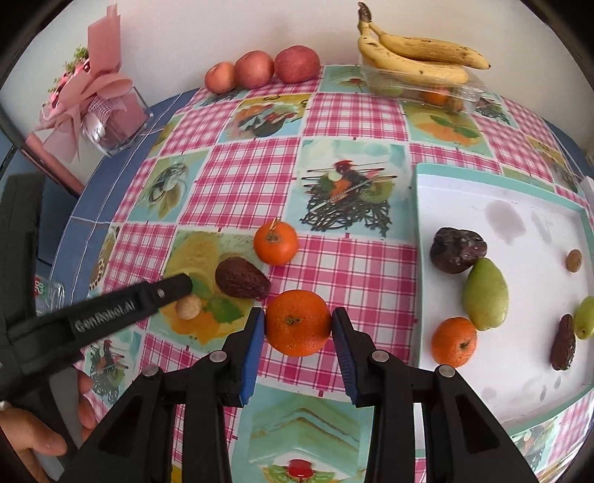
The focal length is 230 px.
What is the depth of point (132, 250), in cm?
23.5
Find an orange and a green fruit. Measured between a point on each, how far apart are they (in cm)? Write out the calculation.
Orange: at (297, 317), depth ≈ 11.1 cm
Green fruit: at (485, 297), depth ≈ 11.1 cm
Gap across the image ≈ 12.6 cm
Depth gap = 11.1 - 11.1 = 0.0 cm
Straight-line distance = sqrt(gap across the image^2 + depth gap^2) = sqrt(12.6^2 + 0.0^2) = 12.6 cm
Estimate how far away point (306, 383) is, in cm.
14.8
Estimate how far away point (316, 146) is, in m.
0.227
